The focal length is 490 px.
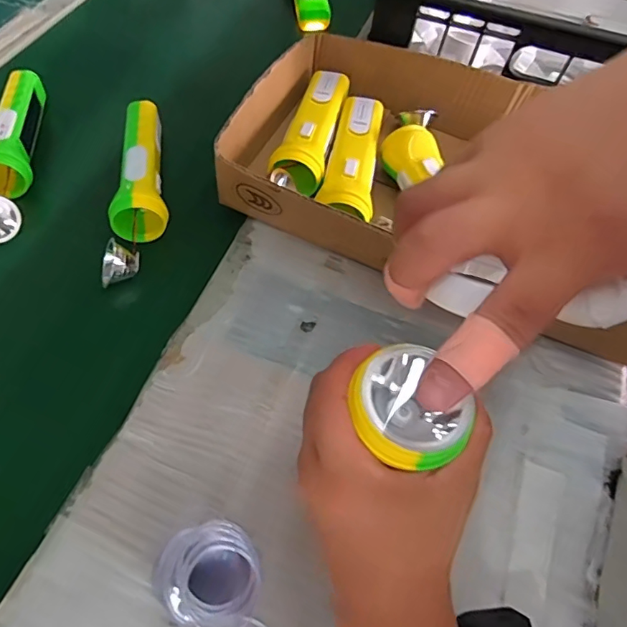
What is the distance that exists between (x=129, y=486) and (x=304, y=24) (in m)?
0.594

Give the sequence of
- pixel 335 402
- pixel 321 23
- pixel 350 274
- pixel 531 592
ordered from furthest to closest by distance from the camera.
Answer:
pixel 321 23 > pixel 350 274 > pixel 531 592 > pixel 335 402

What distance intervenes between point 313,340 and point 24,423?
0.793 ft

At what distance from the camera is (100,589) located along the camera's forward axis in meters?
0.296

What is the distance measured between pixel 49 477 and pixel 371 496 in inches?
11.29

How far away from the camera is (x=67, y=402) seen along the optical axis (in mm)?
397

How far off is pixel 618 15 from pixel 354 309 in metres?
0.589

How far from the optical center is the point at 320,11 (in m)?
0.615

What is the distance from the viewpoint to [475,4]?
427 mm

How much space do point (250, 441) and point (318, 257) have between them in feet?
0.571

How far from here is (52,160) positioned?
1.638 feet

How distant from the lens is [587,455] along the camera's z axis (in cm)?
36.5

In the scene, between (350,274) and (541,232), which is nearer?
(541,232)

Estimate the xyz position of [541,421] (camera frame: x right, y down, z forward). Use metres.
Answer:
(0.162, 0.076, 0.377)

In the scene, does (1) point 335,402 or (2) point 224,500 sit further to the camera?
(2) point 224,500

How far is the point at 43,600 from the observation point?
290 mm

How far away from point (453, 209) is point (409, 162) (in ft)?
0.936

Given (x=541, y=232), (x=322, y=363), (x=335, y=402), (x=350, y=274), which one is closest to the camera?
(x=541, y=232)

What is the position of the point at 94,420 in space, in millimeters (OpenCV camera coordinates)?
(-188, 91, 404)

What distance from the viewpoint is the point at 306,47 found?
0.485 m

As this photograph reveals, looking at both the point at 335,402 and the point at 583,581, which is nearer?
the point at 335,402

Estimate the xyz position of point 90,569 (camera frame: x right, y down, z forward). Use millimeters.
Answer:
(-139, 158, 301)

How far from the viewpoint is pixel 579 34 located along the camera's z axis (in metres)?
0.415
